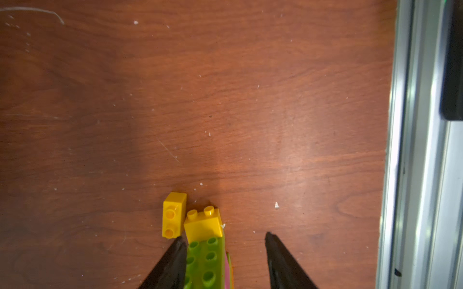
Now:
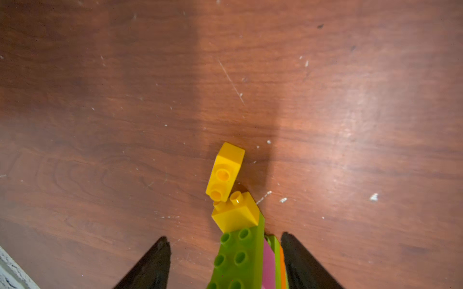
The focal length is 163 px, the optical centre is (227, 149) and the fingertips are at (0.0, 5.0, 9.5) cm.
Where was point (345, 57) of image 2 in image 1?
[228, 128]
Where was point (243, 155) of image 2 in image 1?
[186, 197]
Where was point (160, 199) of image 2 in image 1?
[119, 261]
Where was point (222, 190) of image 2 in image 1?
[173, 227]
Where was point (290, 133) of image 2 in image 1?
[213, 175]
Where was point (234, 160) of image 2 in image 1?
[177, 201]
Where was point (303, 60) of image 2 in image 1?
[207, 133]
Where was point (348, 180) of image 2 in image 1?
[258, 197]
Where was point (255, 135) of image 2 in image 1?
[191, 181]
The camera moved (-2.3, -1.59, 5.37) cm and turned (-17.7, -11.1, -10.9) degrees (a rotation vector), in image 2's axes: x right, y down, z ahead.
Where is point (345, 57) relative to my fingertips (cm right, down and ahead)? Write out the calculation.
In image 1: (228, 128)
Lens distortion: small
Corrected for the turn = (228, 128) rotated by (17.7, 11.1, 10.9) degrees = (271, 76)
Parallax in x = 271 − 345 = -74 px
Pixels from centre = 271 − 227 = 44 px
Depth = (focal length × move right − pixels from centre × move ahead) ÷ parallax = (163 × (-2.3) − 44 × 5.37) ÷ (-74) = (-374.9 − 236.28) ÷ (-74) = -611.18 ÷ (-74) = 8.3 cm
Right of the camera ≈ 6.0 cm
Down from the camera ≈ -4.4 cm
From the fingertips = (right, down, depth) − fingertips = (6.0, -4.4, 8.3) − (0.0, 5.0, 9.5) = (6.0, -9.4, -1.2) cm
Is that point where the fingertips would close? no
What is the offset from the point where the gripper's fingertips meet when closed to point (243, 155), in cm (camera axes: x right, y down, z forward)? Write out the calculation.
In image 1: (186, 197)
Lens distortion: small
Corrected for the turn = (186, 197) rotated by (17.7, 11.1, 10.9) degrees = (216, 140)
Parallax in x = 216 − 243 = -27 px
Pixels from centre = 216 − 227 = -11 px
Depth = (focal length × move right − pixels from centre × move ahead) ÷ parallax = (163 × (-2.3) − (-11) × 5.37) ÷ (-27) = (-374.9 − (-59.07)) ÷ (-27) = -315.83 ÷ (-27) = 11.7 cm
Right of the camera = (x − centre x) × depth ÷ focal length = (243 − 227) × 11.7 ÷ 163 = 1.1 cm
Down from the camera = (y − centre y) × depth ÷ focal length = (155 − 149) × 11.7 ÷ 163 = 0.4 cm
From the fingertips = (right, down, depth) − fingertips = (1.1, 0.4, 11.7) − (0.0, 5.0, 9.5) = (1.1, -4.6, 2.2) cm
Is that point where the fingertips would close? no
